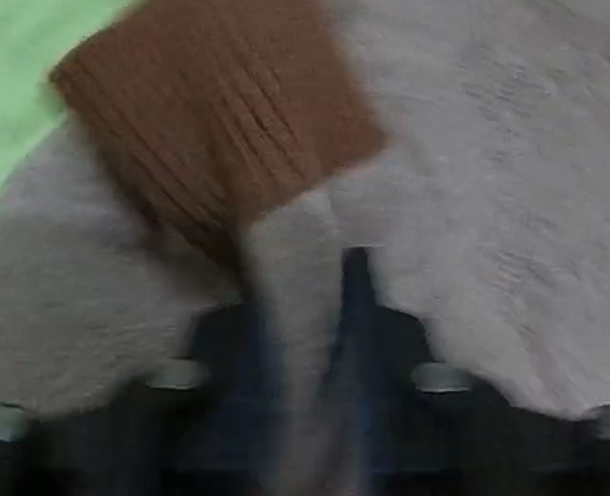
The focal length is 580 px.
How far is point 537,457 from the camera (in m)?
0.071

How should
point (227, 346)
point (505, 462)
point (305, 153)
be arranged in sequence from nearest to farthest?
point (505, 462) → point (227, 346) → point (305, 153)

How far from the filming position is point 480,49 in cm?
14.8

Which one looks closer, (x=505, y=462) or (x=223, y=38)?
(x=505, y=462)

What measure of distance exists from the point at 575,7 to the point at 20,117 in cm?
18.5

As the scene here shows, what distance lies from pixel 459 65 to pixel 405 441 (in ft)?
0.353

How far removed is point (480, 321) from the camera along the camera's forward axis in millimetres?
135

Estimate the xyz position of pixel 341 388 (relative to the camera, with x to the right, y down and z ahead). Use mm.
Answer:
(8, 31, 124)

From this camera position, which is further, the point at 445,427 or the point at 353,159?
the point at 353,159

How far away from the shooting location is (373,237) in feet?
0.444

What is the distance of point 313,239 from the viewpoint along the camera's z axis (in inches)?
5.16

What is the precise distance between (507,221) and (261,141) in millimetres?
65

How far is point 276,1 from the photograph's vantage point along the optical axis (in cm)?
14.5

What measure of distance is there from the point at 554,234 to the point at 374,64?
0.065 metres

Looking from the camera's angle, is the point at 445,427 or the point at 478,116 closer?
the point at 445,427

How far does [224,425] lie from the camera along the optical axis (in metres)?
0.079

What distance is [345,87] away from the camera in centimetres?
14.1

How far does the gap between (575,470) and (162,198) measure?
0.106 m

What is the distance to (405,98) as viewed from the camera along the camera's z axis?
0.145 m

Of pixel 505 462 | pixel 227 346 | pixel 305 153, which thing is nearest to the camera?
pixel 505 462

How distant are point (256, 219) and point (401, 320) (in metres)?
0.046

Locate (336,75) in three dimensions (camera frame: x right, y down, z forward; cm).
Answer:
(0.8, -4.3, 14.2)

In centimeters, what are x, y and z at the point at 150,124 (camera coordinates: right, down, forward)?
(-3.8, -3.0, 13.7)
